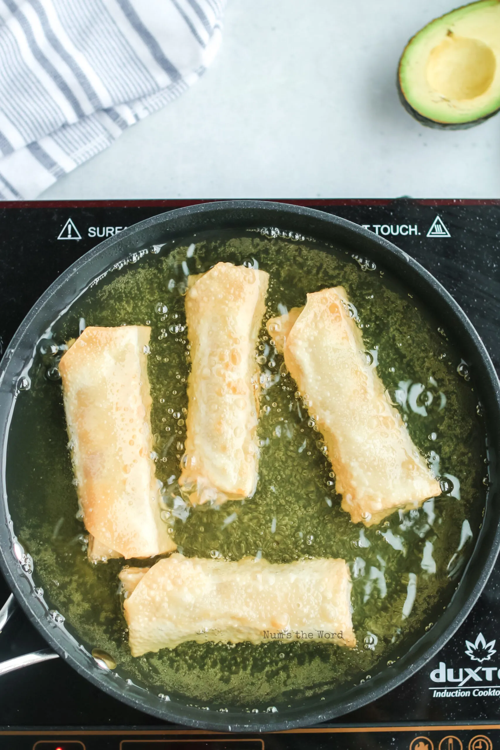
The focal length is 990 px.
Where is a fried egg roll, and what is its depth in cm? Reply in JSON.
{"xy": [352, 410], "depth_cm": 49.4}
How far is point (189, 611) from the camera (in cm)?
49.1
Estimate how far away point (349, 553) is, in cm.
50.1
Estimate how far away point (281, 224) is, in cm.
50.1
